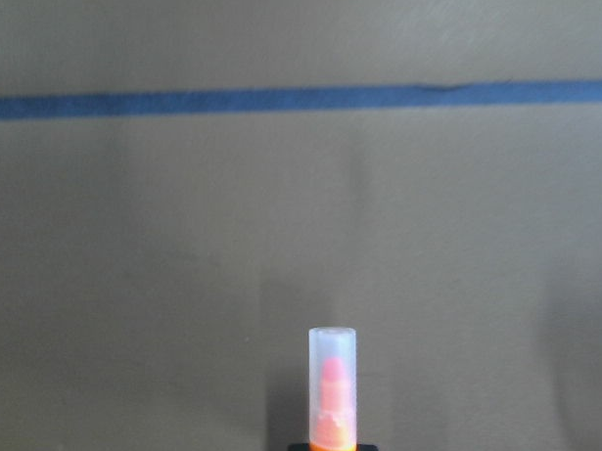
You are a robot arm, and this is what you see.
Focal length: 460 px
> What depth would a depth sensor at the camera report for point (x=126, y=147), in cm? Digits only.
18.0
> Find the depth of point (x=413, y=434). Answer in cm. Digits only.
17.3
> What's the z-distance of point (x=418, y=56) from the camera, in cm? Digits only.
18.6
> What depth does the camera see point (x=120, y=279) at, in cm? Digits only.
17.6
